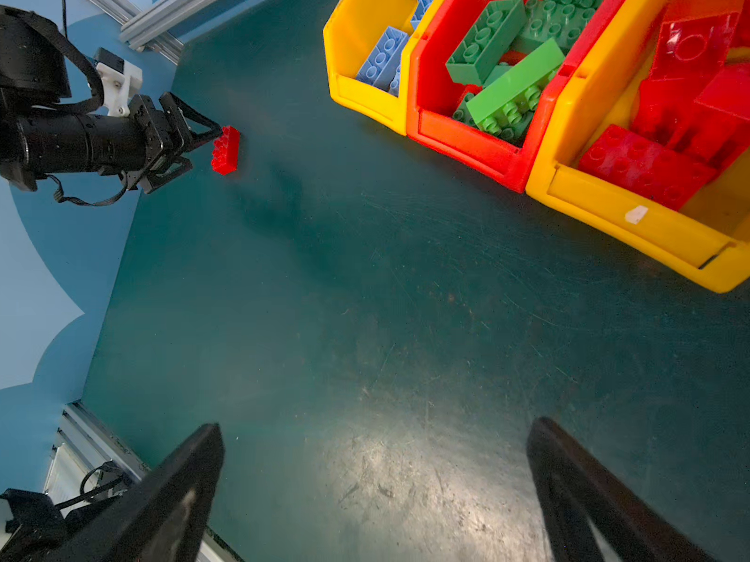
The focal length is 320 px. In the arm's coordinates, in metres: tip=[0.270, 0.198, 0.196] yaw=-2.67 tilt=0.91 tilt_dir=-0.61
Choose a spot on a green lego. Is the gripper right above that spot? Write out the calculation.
Green lego: at (497, 26)
Going straight down, the gripper lands at: (479, 396)
Gap right in the image ≈ 0.056 m
Gap up in the image ≈ 0.266 m
Image right, in the arm's axes = (cos(yaw), sin(yaw)) = (cos(-2.67), sin(-2.67)) = (-0.891, -0.454)
Image up, in the arm's axes = (-sin(yaw), cos(yaw)) = (0.454, -0.891)
Move = gap right × image right + gap up × image up = 0.056 × (-0.891, -0.454) + 0.266 × (0.454, -0.891) = (0.071, -0.262) m
New position = tip + move = (0.270, 0.198) + (0.071, -0.262) = (0.341, -0.064) m
Distance to move = √(0.071² + (-0.262)²) = 0.271 m
Lined up (within 0.02 m)? 0.271 ≥ 0.02, so no
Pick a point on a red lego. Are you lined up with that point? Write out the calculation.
Red lego: at (622, 158)
Going straight down, the gripper lands at: (479, 396)
Gap right in the image ≈ 0.114 m
Gap up in the image ≈ 0.144 m
Image right, in the arm's axes = (cos(yaw), sin(yaw)) = (cos(-2.67), sin(-2.67)) = (-0.891, -0.454)
Image up, in the arm's axes = (-sin(yaw), cos(yaw)) = (0.454, -0.891)
Move = gap right × image right + gap up × image up = 0.114 × (-0.891, -0.454) + 0.144 × (0.454, -0.891) = (-0.036, -0.180) m
New position = tip + move = (0.270, 0.198) + (-0.036, -0.180) = (0.234, 0.018) m
Distance to move = √((-0.036)² + (-0.180)²) = 0.184 m
Lined up (within 0.02 m)? 0.184 ≥ 0.02, so no
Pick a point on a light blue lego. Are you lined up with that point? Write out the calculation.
Light blue lego: at (378, 69)
Going straight down, the gripper lands at: (479, 396)
Gap right in the image ≈ -0.063 m
Gap up in the image ≈ 0.312 m
Image right, in the arm's axes = (cos(yaw), sin(yaw)) = (cos(-2.67), sin(-2.67)) = (-0.891, -0.454)
Image up, in the arm's axes = (-sin(yaw), cos(yaw)) = (0.454, -0.891)
Move = gap right × image right + gap up × image up = -0.063 × (-0.891, -0.454) + 0.312 × (0.454, -0.891) = (0.198, -0.249) m
New position = tip + move = (0.270, 0.198) + (0.198, -0.249) = (0.468, -0.051) m
Distance to move = √(0.198² + (-0.249)²) = 0.318 m
Lined up (within 0.02 m)? 0.318 ≥ 0.02, so no
